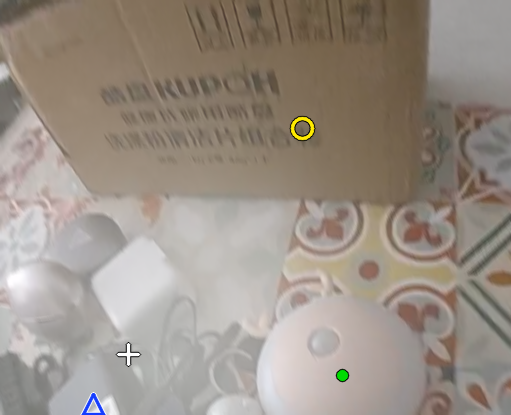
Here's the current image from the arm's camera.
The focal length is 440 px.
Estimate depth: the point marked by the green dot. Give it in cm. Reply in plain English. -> The distance between the camera and the point marked by the green dot comes out to 15.4 cm.
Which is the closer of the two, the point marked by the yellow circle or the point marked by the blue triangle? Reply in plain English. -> The nearer to the camera, of the point marked by the yellow circle and the point marked by the blue triangle, is the point marked by the blue triangle.
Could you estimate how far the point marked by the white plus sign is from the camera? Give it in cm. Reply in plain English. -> The point marked by the white plus sign sits 22.2 cm from the camera.
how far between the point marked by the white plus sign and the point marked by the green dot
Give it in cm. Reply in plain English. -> Taking depth into account, the point marked by the white plus sign and the point marked by the green dot are 12.4 cm apart.
